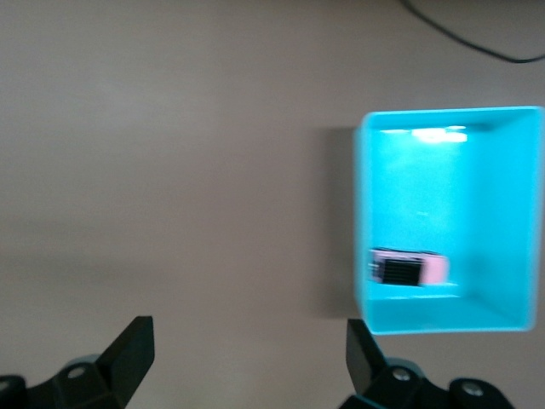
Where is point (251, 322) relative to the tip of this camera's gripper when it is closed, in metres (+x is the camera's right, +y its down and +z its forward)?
(-0.030, 0.150, 0.429)

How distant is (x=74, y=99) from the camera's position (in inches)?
21.63

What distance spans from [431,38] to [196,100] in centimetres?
39.6

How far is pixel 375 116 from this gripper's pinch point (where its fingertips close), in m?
0.38

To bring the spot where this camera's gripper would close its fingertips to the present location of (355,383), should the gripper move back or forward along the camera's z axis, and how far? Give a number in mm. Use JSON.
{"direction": "back", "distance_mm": 33}

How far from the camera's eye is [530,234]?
45.9cm

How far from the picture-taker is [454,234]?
0.57m

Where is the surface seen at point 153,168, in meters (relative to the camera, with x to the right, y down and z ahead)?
(-0.206, -0.064, 0.562)

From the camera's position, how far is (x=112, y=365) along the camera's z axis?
0.11m

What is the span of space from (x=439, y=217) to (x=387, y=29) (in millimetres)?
324

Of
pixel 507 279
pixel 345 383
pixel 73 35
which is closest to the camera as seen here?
pixel 507 279

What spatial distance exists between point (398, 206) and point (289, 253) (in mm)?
205

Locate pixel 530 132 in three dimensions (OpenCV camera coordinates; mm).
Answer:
(359, -103, 459)

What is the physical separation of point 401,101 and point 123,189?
492mm

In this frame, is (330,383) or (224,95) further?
(330,383)

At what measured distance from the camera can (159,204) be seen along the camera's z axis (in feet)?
1.87

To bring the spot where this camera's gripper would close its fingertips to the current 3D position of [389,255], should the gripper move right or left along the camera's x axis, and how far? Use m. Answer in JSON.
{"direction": "right", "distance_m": 0.197}

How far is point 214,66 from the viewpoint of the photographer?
0.54 m

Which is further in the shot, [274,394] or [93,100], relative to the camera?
[274,394]

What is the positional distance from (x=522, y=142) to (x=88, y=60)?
0.69 m

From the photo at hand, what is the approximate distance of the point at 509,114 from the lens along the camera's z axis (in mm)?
464

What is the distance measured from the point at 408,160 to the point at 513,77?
21.3cm

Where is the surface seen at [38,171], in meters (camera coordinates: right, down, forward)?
(-0.409, -0.059, 0.565)

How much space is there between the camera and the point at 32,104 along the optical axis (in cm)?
55.2

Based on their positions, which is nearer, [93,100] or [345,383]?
[93,100]

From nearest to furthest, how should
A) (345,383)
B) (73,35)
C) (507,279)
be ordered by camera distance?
(507,279), (73,35), (345,383)

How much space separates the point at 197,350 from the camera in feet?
1.97
